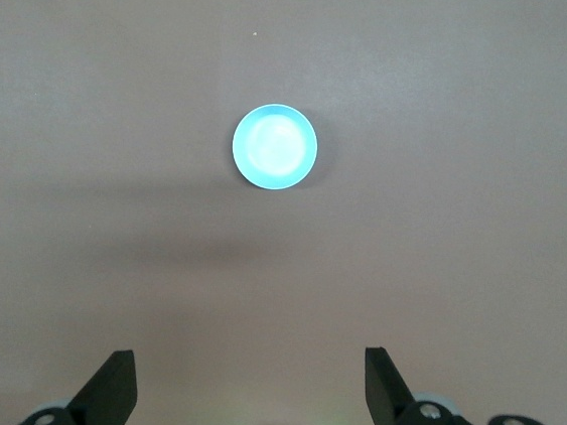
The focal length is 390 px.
> Determine whether the blue bowl at pixel column 274, row 146 is located at a distance greater than 100cm from the camera.
Nope.
> What's the spatial distance between the spot at column 94, row 191 and the blue bowl at pixel column 274, row 146? Roughly is fine.
30cm.
> What depth does the camera see the spot at column 540, row 167 at? Roughly is fine.
59cm.
> Could you estimate how far the spot at column 161, row 344 is from the camera? Roughly is fine.
66cm.
> Give me the range from the camera to the spot at column 542, row 33. Roughly is fine.
55cm.
